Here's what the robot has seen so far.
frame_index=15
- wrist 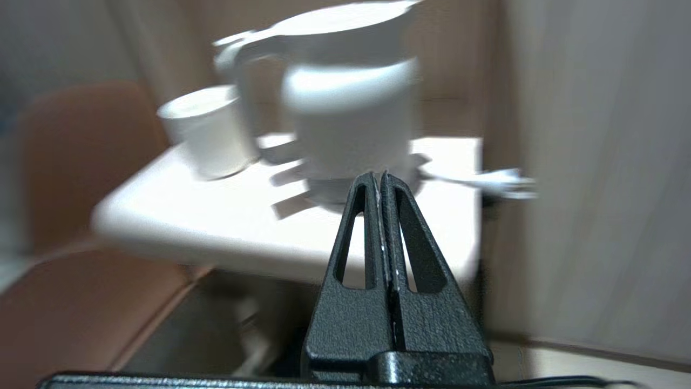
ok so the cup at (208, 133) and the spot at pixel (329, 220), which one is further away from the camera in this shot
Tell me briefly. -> Looks like the cup at (208, 133).
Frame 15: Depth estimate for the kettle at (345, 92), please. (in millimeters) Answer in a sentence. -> I'd say 301 millimeters.
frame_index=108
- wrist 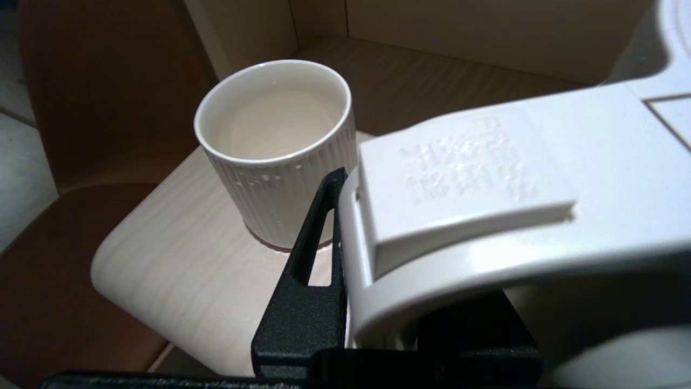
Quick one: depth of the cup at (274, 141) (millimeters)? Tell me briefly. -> Roughly 273 millimeters.
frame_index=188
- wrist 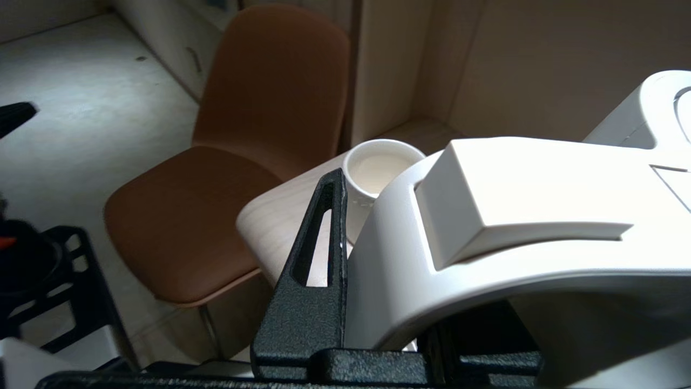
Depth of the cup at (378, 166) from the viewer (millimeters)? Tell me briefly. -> About 423 millimeters from the camera.
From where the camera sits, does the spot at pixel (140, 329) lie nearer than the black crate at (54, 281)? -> No.
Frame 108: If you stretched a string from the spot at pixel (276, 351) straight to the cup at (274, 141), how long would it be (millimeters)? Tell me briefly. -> ~216 millimeters
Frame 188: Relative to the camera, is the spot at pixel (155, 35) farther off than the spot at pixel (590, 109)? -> Yes.
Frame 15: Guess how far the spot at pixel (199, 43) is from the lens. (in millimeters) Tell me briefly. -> 669 millimeters from the camera.
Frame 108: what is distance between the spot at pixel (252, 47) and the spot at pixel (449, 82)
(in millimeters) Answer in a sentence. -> It comes to 228 millimeters.
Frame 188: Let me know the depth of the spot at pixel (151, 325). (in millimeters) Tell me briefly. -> Roughly 1070 millimeters.
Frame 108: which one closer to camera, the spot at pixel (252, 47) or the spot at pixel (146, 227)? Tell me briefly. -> Closer: the spot at pixel (146, 227)
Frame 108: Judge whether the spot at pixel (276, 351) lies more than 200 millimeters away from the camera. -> No.
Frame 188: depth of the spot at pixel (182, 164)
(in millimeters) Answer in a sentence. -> It's roughly 912 millimeters from the lens.
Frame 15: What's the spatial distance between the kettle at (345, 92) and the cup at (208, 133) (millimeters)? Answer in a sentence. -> It's about 229 millimeters.
